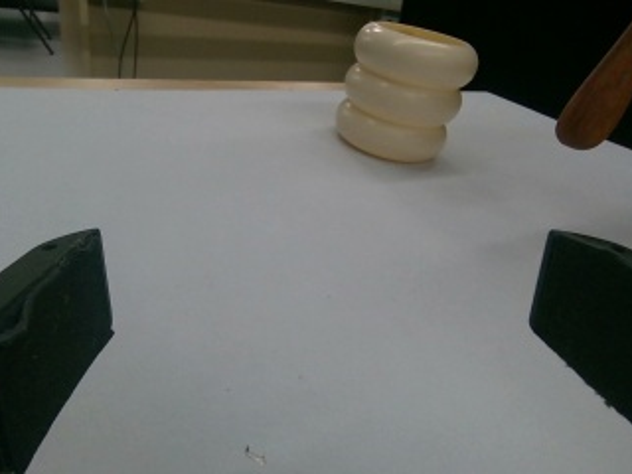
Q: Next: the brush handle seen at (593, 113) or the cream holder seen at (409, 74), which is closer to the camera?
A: the brush handle
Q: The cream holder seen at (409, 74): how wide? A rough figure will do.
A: roughly 10 centimetres
